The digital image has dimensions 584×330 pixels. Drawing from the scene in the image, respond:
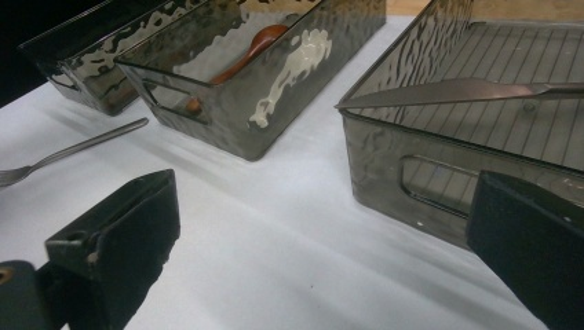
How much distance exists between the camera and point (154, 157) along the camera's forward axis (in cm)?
28.5

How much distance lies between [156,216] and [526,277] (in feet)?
0.288

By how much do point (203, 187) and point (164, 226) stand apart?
17.0cm

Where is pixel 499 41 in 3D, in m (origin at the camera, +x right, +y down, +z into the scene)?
(0.195, -0.115, 0.279)

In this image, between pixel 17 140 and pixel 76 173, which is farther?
pixel 17 140

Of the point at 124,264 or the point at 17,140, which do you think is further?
the point at 17,140

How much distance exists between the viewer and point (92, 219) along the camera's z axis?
0.204 ft

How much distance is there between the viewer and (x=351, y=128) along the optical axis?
14.8cm

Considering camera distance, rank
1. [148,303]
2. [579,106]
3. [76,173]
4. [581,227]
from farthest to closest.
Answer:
[76,173] → [579,106] → [148,303] → [581,227]

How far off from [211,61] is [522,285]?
36.0cm

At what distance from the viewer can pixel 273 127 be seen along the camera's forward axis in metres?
0.250

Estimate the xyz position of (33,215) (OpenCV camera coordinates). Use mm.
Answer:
(-234, 46, 270)

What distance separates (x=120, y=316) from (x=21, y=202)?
31.9 cm

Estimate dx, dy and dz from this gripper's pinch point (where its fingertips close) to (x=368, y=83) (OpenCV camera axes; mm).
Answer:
(33, -51, 52)

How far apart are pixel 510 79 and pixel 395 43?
0.432 feet

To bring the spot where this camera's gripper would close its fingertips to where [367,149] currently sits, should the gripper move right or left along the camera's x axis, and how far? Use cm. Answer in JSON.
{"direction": "right", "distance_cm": 3.0}

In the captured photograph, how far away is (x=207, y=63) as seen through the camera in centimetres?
35.5

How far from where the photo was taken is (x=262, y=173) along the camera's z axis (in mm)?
239

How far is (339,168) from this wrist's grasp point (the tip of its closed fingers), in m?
0.116

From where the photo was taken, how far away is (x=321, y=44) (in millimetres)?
266

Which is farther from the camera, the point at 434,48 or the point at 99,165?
the point at 99,165

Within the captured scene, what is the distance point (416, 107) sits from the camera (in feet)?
0.785

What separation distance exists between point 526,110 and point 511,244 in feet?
0.646

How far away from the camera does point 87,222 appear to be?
6.1 cm

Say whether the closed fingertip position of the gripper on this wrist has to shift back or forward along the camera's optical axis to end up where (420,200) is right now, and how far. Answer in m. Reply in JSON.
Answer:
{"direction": "forward", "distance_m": 0.042}

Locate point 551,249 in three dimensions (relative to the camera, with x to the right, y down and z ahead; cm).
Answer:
(5.3, 1.7, 6.0)

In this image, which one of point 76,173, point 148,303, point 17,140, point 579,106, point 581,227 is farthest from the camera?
point 17,140
